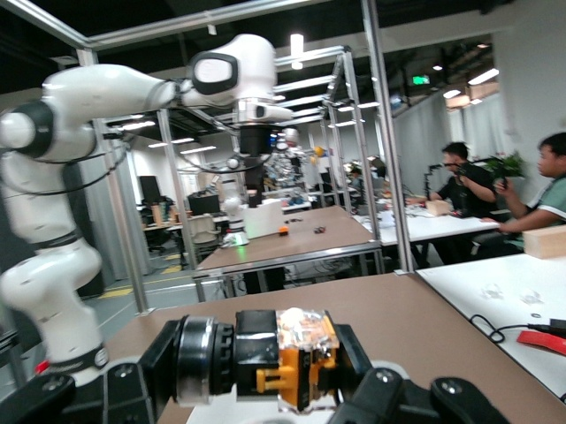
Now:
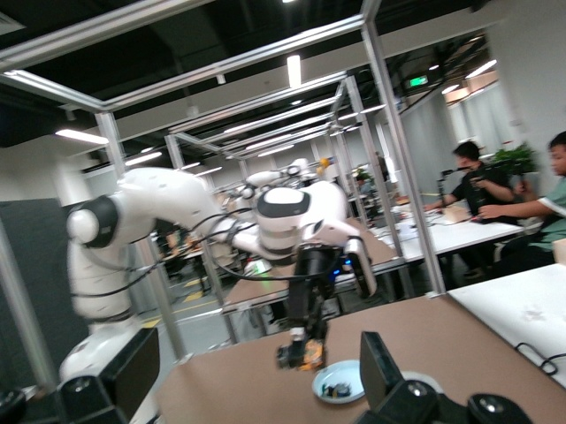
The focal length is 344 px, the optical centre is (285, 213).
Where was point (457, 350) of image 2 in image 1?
[413, 318]
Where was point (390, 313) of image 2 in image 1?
[356, 284]
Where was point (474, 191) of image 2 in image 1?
[457, 185]
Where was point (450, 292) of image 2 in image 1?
[418, 272]
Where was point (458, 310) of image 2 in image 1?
[422, 286]
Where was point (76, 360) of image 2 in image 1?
[15, 276]
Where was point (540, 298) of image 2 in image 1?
[502, 280]
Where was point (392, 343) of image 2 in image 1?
[352, 309]
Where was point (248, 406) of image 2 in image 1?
hidden
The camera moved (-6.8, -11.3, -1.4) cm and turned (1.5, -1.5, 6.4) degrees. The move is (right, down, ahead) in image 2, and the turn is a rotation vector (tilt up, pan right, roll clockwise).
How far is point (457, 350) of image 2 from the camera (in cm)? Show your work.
Same point in image 1: (413, 318)
Lens distortion: small
Corrected for the turn = (413, 318) rotated by (-1.5, 1.5, -6.4) degrees = (436, 313)
Disparity in y = 313 - 350 = -37 px
Pixels from centre = 313 - 213 = 100 px
Depth = (focal length · move down - pixels from centre · move ahead) / disparity = (344 · (-11.3) - 100 · (-1.4)) / (-37) = (-3887.2 - (-140)) / (-37) = -3747.2 / (-37) = 101.3 cm
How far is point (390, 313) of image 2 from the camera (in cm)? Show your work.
Same point in image 1: (356, 284)
Lens distortion: small
Corrected for the turn = (356, 284) rotated by (-1.5, 1.5, -6.4) degrees = (374, 285)
Disparity in y = 285 - 313 = -28 px
Pixels from centre = 285 - 213 = 72 px
Depth = (focal length · move down - pixels from centre · move ahead) / disparity = (344 · (-11.3) - 72 · (-1.4)) / (-28) = (-3887.2 - (-100.8)) / (-28) = -3786.4 / (-28) = 135.2 cm
